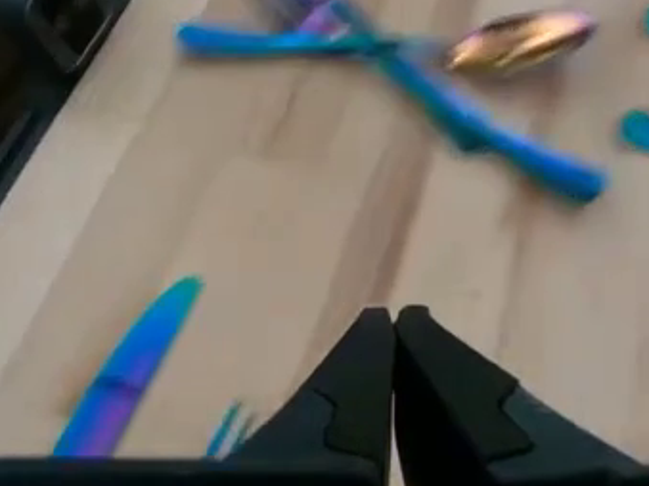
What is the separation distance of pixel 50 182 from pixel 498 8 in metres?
0.23

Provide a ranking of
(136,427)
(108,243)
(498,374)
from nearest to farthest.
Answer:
(498,374) → (136,427) → (108,243)

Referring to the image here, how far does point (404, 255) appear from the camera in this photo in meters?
0.26

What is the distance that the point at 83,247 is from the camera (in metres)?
0.27

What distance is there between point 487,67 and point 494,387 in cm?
24.0

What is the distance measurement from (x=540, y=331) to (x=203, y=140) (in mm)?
170

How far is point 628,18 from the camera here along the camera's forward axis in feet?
0.98

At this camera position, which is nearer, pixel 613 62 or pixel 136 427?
pixel 136 427

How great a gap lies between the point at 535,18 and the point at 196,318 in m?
0.20

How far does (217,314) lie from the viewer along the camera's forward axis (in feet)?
0.82

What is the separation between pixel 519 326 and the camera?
0.24 metres

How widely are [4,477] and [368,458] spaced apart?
0.03m

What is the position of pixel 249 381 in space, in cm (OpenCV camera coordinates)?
(-2.8, 5.3, 23.8)

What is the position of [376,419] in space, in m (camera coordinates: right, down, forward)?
(0.005, 0.019, 0.067)

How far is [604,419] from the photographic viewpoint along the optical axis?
8.73 inches

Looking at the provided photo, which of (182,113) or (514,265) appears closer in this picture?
(514,265)

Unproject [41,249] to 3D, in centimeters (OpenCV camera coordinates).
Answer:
(-12.4, 0.3, 27.2)

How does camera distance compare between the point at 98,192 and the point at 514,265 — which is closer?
the point at 514,265

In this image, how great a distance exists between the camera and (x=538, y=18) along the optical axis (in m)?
0.28

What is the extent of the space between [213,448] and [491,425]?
0.597 feet

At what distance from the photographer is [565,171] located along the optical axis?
0.841 ft

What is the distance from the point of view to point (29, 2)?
10.63 inches

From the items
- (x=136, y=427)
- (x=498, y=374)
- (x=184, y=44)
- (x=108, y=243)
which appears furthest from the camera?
(x=184, y=44)
